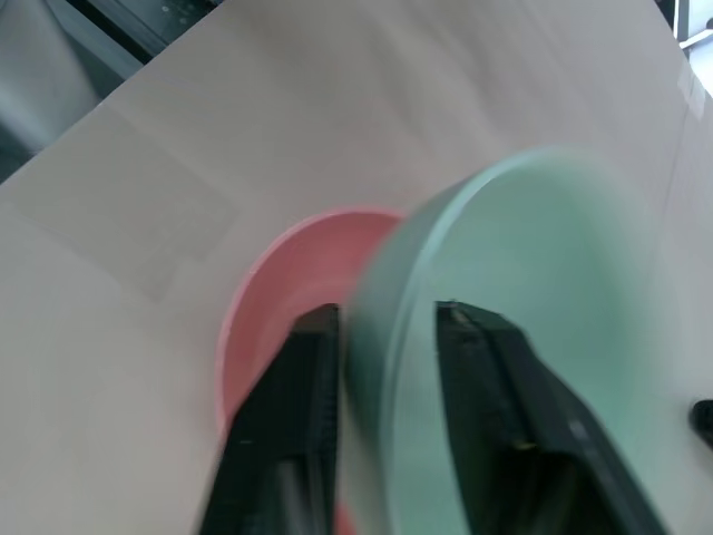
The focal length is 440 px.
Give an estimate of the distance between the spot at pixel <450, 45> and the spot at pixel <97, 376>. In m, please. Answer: 0.305 meters
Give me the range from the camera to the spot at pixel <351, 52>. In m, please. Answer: 0.268 meters
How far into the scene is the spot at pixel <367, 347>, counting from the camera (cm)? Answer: 8.5 centimeters
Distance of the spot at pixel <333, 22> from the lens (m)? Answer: 0.265 meters
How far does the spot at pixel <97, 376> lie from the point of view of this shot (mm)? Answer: 171 millimeters
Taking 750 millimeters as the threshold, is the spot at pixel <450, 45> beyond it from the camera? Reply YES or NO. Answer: NO
